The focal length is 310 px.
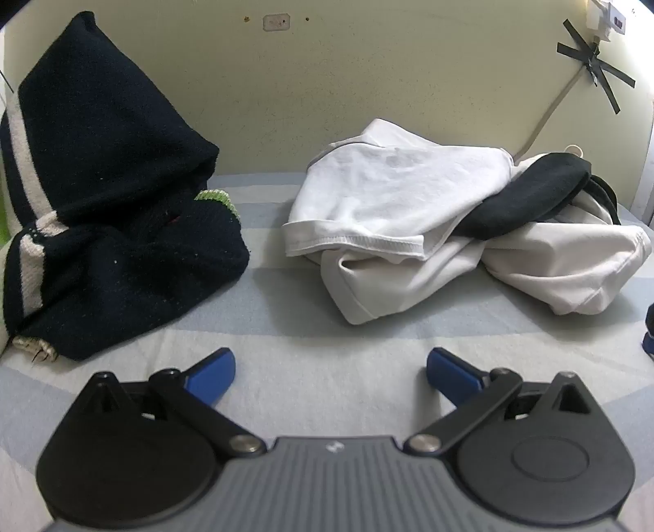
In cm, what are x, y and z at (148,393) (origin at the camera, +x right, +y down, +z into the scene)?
(-6.1, 3.9, 8.6)

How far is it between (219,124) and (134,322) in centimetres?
35.1

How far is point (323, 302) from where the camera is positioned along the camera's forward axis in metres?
0.21

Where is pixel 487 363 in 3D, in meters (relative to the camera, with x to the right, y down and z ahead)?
(0.099, 0.053, 0.170)

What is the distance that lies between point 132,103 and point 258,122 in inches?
8.83

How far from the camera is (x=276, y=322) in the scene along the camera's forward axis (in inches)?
7.63

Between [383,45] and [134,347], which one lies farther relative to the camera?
[383,45]

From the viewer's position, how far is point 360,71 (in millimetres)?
354

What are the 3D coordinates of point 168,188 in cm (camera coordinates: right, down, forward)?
(-15.8, -8.9, 26.1)

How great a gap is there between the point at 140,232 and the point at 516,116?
0.55 metres

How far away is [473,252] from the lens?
0.20 m

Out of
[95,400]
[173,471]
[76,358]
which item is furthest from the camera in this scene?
[76,358]

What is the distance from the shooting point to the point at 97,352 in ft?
0.53

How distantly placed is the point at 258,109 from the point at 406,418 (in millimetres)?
428

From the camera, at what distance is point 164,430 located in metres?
0.06

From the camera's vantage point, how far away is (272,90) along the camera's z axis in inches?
14.62

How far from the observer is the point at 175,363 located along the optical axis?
6.47 inches

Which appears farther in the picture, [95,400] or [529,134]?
[529,134]

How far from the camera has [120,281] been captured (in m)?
0.18

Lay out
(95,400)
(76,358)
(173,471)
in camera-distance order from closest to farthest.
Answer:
(173,471), (95,400), (76,358)

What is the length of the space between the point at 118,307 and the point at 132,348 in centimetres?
3.0

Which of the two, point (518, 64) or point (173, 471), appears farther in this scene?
point (518, 64)

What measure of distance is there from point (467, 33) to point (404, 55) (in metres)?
0.11
